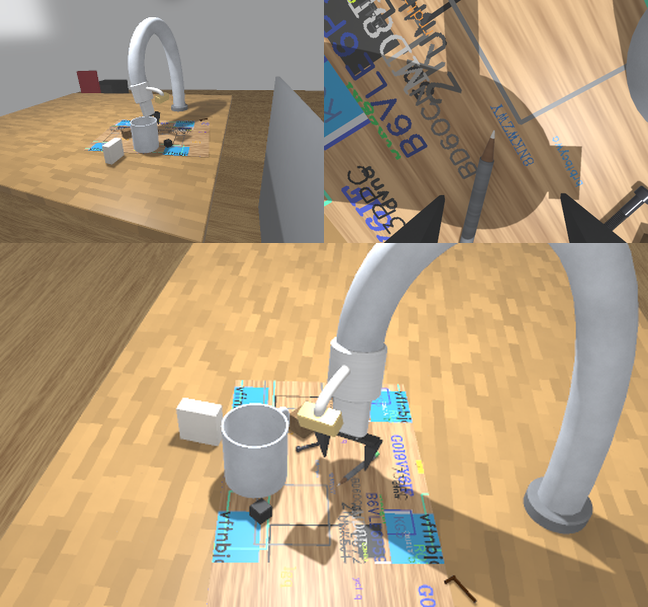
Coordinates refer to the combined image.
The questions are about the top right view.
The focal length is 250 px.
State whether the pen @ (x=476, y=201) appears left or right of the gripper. It's left for the pen @ (x=476, y=201).
